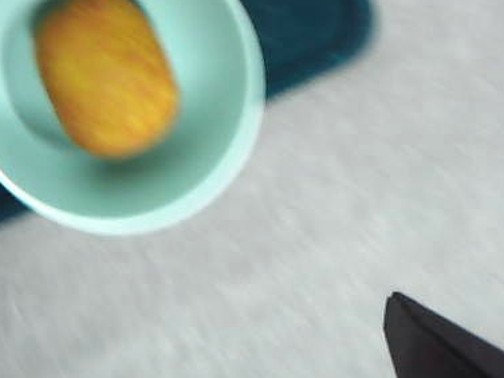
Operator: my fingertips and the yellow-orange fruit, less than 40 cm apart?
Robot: yes
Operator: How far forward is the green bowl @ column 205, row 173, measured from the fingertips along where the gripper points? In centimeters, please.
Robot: 13.9 cm
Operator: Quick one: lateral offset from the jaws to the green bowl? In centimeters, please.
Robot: right by 1.2 cm
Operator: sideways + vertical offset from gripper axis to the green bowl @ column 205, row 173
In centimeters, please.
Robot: right by 1.2 cm, down by 2.3 cm
